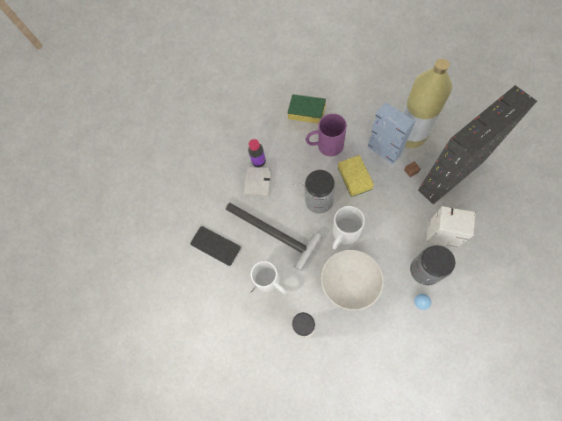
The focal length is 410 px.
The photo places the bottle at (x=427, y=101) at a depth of 999 mm.
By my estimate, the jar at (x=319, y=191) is 1043 mm from the camera.
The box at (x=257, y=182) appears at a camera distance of 1183 mm.
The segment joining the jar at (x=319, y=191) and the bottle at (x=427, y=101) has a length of 330 mm.
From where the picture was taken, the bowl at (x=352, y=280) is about 1095 mm away.
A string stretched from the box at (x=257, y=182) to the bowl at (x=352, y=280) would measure 378 mm.
